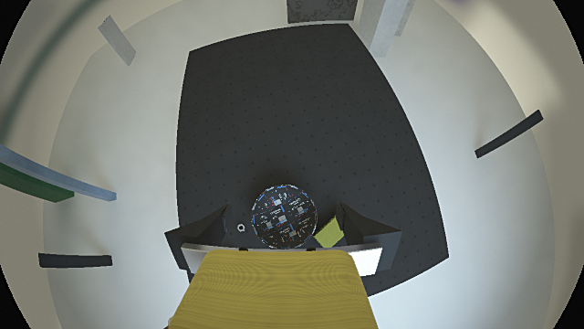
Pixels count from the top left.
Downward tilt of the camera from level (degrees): 72
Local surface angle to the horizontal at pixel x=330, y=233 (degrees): 0
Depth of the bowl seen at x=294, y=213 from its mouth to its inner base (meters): 0.057
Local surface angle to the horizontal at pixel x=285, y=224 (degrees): 0
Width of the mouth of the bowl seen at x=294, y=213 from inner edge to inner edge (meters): 0.158
